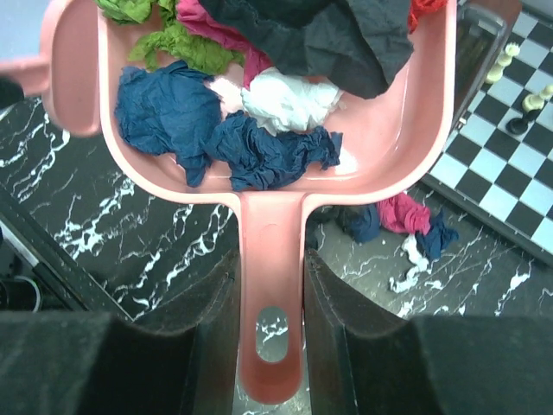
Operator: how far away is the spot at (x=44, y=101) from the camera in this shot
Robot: About 23.4 centimetres
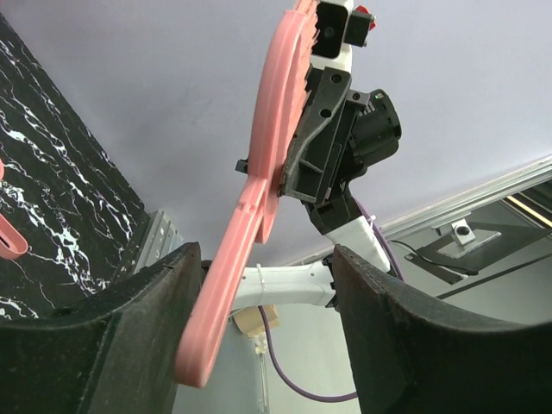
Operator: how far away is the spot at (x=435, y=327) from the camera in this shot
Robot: About 6.1 centimetres
